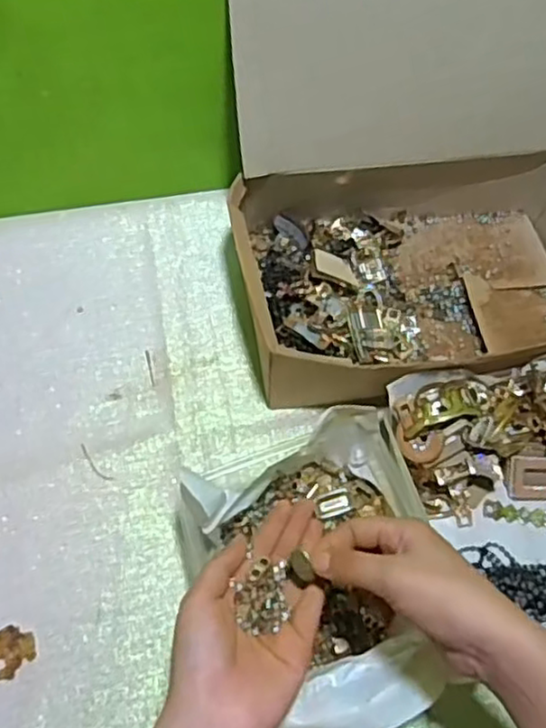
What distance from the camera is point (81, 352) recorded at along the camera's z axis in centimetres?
64.6

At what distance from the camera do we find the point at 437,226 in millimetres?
709

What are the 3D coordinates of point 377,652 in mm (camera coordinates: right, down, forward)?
(70, 187, 474)

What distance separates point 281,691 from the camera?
1.340ft

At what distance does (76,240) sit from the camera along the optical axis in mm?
702

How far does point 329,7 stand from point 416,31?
79 millimetres

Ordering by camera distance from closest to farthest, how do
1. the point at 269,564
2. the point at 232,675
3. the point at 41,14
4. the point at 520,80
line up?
the point at 232,675, the point at 269,564, the point at 41,14, the point at 520,80

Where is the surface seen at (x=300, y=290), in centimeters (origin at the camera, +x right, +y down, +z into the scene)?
(2.5, -6.9, 61.3)

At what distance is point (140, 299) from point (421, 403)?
0.295 m

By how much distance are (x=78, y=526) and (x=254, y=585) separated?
19.9 cm

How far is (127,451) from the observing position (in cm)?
60.7

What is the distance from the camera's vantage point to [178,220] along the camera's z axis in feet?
2.333

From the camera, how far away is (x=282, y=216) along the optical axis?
67.4cm

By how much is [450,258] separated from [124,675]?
0.464 metres

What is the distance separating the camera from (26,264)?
2.258 feet

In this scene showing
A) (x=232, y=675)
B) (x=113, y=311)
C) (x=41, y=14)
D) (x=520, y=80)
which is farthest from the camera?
(x=113, y=311)

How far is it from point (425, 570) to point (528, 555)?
0.725 feet

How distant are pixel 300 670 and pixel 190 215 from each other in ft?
1.494

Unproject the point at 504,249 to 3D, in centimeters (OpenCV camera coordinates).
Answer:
(24.3, -12.2, 69.1)

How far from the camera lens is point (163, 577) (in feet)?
1.852

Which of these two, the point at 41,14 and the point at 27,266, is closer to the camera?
the point at 41,14

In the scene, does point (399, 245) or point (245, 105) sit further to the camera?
point (399, 245)
